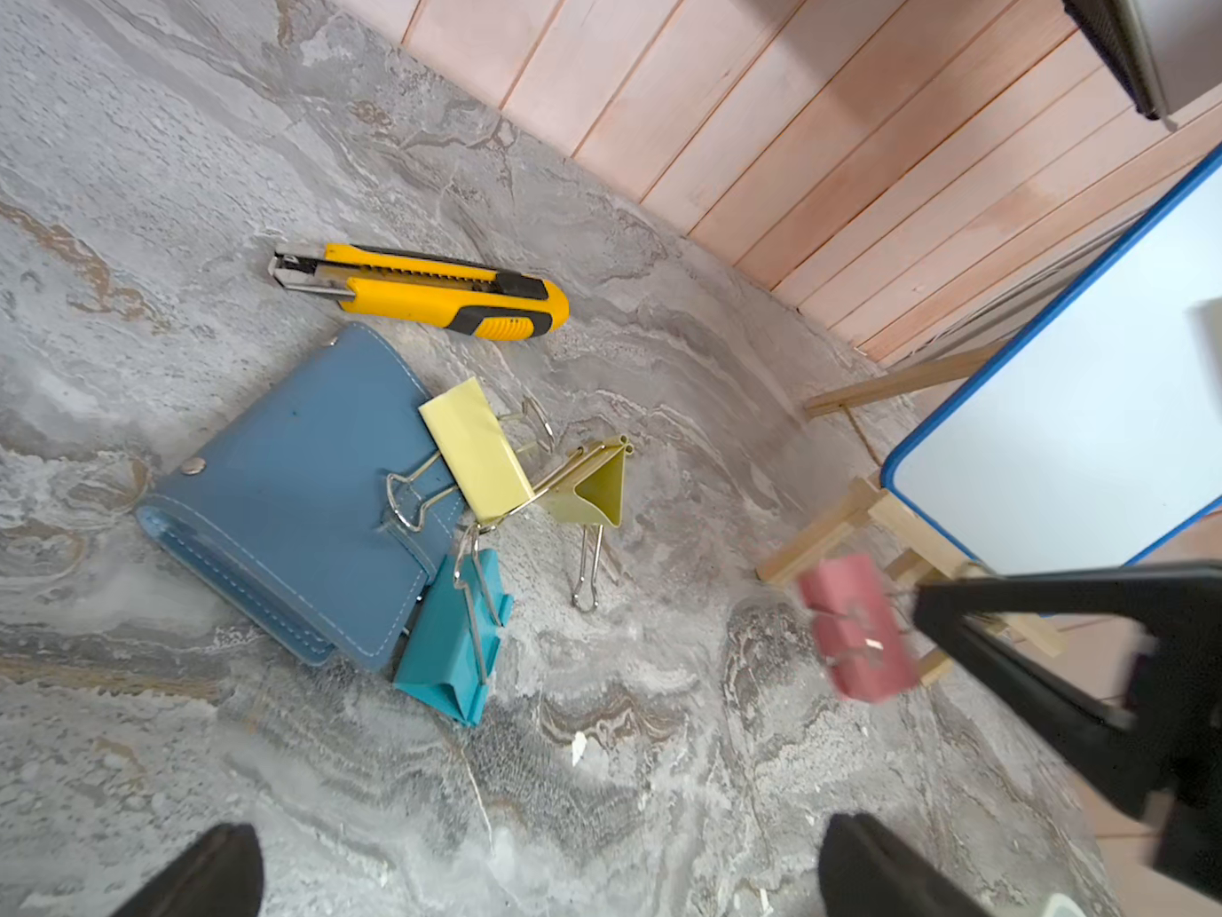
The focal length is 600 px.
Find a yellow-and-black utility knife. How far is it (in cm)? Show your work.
Position in the image: (453, 294)
Edge pixels: (273, 259), (566, 317)
Size in pixels = sqrt((566 - 273)**2 + (317 - 259)**2) = 299 px
Actual size ~ 14.2 cm
Depth = focal length * actual size / size in pixels = 600 * 14.2 / 299 = 28.5 cm
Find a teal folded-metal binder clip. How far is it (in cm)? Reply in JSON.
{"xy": [453, 649], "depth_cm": 19.4}
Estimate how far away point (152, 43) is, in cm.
24.4
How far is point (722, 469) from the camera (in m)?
0.388
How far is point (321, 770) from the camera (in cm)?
17.9
